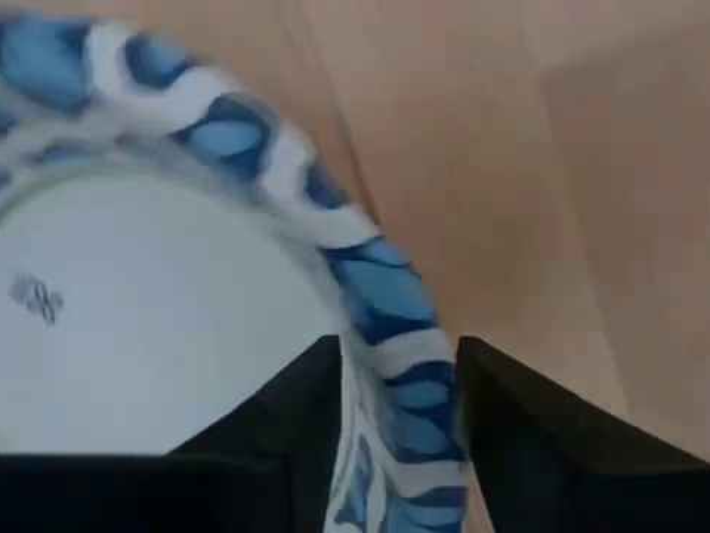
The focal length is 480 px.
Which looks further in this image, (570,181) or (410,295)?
(570,181)

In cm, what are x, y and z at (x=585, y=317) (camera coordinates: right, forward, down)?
(5.9, 12.3, 1.3)

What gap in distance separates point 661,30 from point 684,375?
0.084 meters

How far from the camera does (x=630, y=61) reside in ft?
0.350

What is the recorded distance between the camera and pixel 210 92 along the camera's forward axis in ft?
0.248

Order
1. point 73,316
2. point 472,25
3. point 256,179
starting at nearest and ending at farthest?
point 256,179 → point 472,25 → point 73,316

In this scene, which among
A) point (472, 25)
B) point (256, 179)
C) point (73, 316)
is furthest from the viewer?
point (73, 316)

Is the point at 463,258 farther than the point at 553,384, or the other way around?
the point at 463,258

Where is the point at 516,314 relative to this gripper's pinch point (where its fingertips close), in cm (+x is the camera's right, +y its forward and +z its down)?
(3.2, 1.6, -0.6)

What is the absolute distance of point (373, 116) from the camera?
0.117m

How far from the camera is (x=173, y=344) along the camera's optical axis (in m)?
0.134

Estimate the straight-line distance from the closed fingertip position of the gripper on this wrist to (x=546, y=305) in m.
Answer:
0.043

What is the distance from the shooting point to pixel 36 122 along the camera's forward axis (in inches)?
3.72

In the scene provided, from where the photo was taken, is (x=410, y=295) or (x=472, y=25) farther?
(x=472, y=25)

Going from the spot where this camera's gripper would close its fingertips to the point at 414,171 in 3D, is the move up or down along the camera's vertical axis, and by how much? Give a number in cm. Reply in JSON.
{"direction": "up", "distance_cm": 4.3}

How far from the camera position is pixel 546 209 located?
0.118 metres

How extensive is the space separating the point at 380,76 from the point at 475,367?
7.1cm

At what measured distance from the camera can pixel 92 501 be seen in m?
0.035

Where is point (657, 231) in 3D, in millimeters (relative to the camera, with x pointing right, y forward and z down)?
(73, 115, -8)

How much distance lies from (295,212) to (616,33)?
3.35 inches

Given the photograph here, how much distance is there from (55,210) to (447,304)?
10.6cm

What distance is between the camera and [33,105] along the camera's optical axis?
0.285 ft

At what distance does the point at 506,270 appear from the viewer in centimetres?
12.3

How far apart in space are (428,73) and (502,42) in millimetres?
18

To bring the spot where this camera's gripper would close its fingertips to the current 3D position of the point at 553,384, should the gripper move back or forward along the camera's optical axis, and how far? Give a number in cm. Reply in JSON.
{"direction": "back", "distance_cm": 3.1}

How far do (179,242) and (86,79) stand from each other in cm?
5.4

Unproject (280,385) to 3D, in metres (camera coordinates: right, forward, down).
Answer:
(-0.012, 0.077, 0.019)
